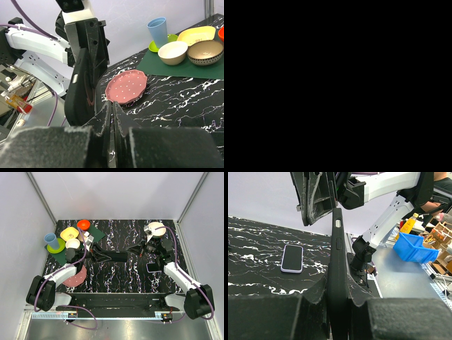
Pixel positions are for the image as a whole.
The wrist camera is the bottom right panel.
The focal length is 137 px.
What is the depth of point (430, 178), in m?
0.383
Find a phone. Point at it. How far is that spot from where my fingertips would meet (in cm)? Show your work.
Where the fingertips would meet: pixel (338, 274), depth ~ 14.9 cm
Phone: pixel (292, 258), depth ~ 54.0 cm
Forward = object depth - fingertip depth = 54.0 - 14.9 = 39.1 cm
Right of the fingertips ~ -18.9 cm
Down from the fingertips ~ -1.5 cm
Distance = sqrt(forward**2 + right**2 + down**2) = sqrt(39.1**2 + (-18.9)**2 + (-1.5)**2) = 43.5 cm
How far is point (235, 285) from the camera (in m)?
0.401
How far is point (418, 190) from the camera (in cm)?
40.3
